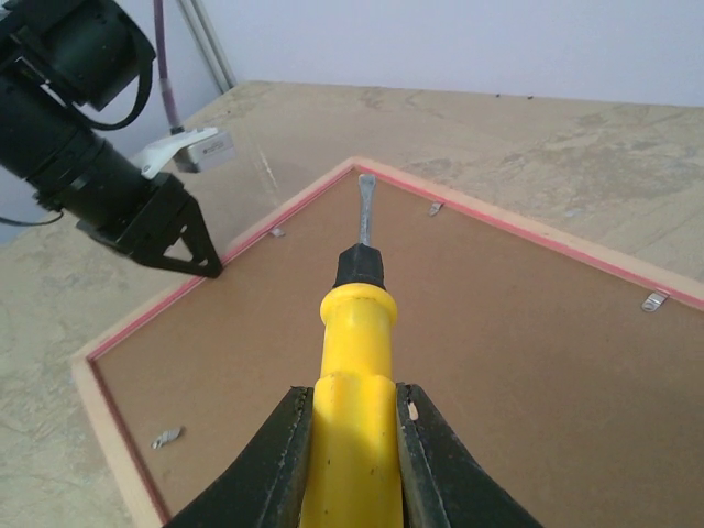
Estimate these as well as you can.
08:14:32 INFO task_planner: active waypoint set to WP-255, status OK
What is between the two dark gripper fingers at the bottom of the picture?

A screwdriver with a yellow handle is between the gripper fingers.

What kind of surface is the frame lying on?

The frame is lying on a beige surface with a mottled, stone-like pattern.

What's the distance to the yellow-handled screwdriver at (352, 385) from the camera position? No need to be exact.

approximately 3 inches

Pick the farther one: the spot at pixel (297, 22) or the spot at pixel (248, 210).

the spot at pixel (297, 22)

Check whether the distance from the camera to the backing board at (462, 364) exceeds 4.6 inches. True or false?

true

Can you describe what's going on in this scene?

A gripper in the foreground holds a yellow screwdriver, its metal tip pointing away over a brown board in a light wooden frame. Small metal clips sit around the frame's inner edge. At the upper left, a second black robot arm reaches down to the side of the frame.

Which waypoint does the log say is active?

The log says the active waypoint is WP-255.

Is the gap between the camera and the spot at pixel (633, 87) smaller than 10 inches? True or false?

false

